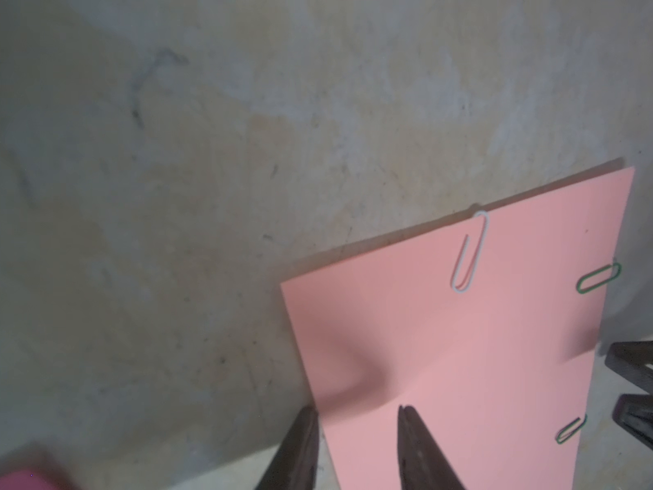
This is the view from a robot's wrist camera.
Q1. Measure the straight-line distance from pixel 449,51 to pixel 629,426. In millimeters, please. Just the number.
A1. 154

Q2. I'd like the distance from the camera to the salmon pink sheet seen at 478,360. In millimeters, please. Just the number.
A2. 106

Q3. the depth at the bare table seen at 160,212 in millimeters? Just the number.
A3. 64

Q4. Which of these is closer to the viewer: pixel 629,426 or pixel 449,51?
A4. pixel 449,51

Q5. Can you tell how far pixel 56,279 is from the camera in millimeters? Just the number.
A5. 62

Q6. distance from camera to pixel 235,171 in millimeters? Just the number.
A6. 67

